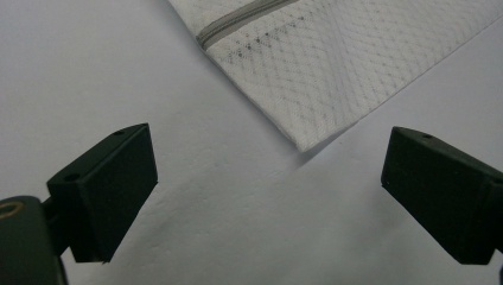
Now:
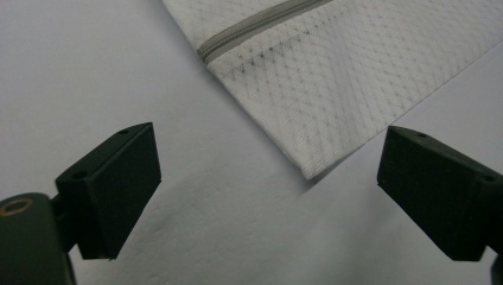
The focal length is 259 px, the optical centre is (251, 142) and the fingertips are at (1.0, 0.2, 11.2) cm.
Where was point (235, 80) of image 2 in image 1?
[232, 63]
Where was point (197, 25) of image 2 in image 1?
[196, 13]
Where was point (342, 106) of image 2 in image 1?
[335, 85]
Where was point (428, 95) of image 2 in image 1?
[421, 75]
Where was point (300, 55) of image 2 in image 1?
[295, 39]
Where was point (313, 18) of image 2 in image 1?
[308, 5]
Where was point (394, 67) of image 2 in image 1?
[387, 49]
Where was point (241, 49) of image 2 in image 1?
[238, 34]
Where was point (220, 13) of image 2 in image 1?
[217, 2]
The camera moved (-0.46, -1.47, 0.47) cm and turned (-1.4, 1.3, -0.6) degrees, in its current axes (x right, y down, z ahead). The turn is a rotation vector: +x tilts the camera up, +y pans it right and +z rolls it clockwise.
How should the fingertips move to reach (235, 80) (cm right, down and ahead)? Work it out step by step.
Same point in image 1: (232, 63)
Lens distortion: small
Without the rotation = (232, 63) rotated by (1.4, -1.3, 0.6) degrees = (227, 56)
Disparity in y = 56 - 80 = -24 px
Pixels from centre = 56 - 142 = -86 px
Depth = (focal length × move down - pixels from centre × move ahead) / disparity = (259 × (-1.47) - (-86) × 0.47) / (-24) = (-380.73 - (-40.42)) / (-24) = -340.31 / (-24) = 14.2 cm
Right of the camera = (x - centre x) × depth / focal length = (235 - 251) × 14.2 / 259 = -0.9 cm
Down from the camera = (y - centre y) × depth / focal length = (80 - 142) × 14.2 / 259 = -3.4 cm
From the fingertips = (right, down, depth) - fingertips = (-0.9, -3.4, 14.2) - (1.0, 0.2, 11.2) = (-1.9, -3.6, 3.0) cm
Is that point where the fingertips would close? no
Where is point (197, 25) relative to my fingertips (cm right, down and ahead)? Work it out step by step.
Same point in image 1: (196, 13)
Lens distortion: small
Without the rotation = (196, 13) rotated by (1.4, -1.3, 0.6) degrees = (191, 4)
Disparity in y = 4 - 25 = -21 px
Pixels from centre = 4 - 142 = -138 px
Depth = (focal length × move down - pixels from centre × move ahead) / disparity = (259 × (-1.47) - (-138) × 0.47) / (-21) = (-380.73 - (-64.86)) / (-21) = -315.87 / (-21) = 15.0 cm
Right of the camera = (x - centre x) × depth / focal length = (197 - 251) × 15.0 / 259 = -3.1 cm
Down from the camera = (y - centre y) × depth / focal length = (25 - 142) × 15.0 / 259 = -6.8 cm
From the fingertips = (right, down, depth) - fingertips = (-3.1, -6.8, 15.0) - (1.0, 0.2, 11.2) = (-4.1, -7.0, 3.8) cm
Is that point where the fingertips would close? no
